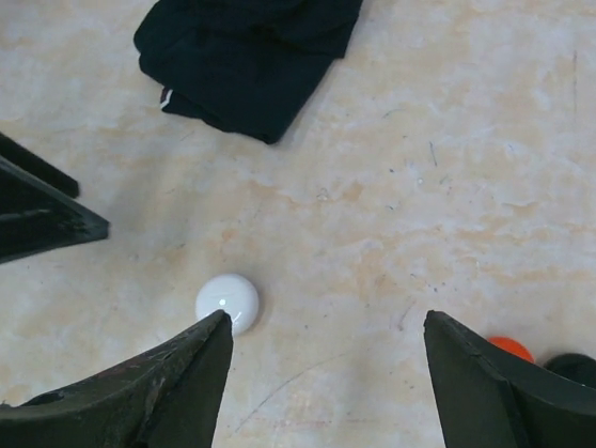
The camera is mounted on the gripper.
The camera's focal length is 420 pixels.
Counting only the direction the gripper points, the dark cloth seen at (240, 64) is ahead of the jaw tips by 28.1 cm.
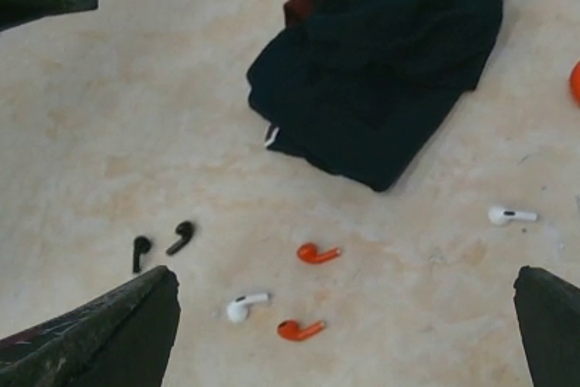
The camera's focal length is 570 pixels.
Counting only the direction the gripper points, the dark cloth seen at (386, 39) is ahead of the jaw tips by 27.9 cm.
